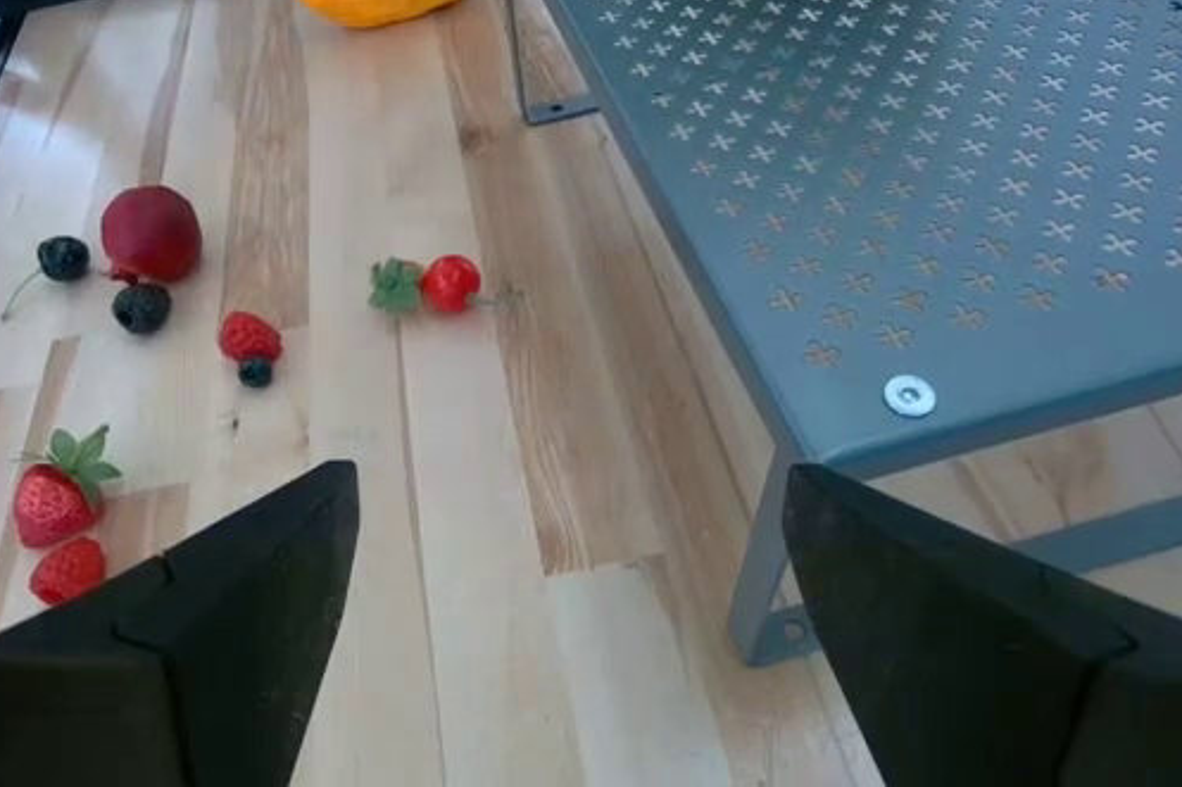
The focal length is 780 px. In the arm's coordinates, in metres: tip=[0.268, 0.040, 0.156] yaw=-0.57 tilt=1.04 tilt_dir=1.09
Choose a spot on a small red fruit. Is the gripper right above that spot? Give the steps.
Small red fruit: at (58, 498)
Where the gripper would land: (616, 756)
Gap right in the image ≈ -0.206 m
Gap up in the image ≈ 0.091 m
Image right, in the arm's axes = (cos(yaw), sin(yaw)) = (cos(-0.57), sin(-0.57)) = (0.842, -0.540)
Image up, in the arm's axes = (-sin(yaw), cos(yaw)) = (0.540, 0.842)
Move = gap right · image right + gap up · image up = -0.206 · (0.842, -0.540) + 0.091 · (0.540, 0.842) = (-0.124, 0.188) m
Target = tip + move = (0.268, 0.040) + (-0.124, 0.188) = (0.144, 0.228) m
Length of the move = √((-0.124)² + 0.188²) = 0.225 m
Lined up (within 0.02 m)? 0.225 ≥ 0.02, so no
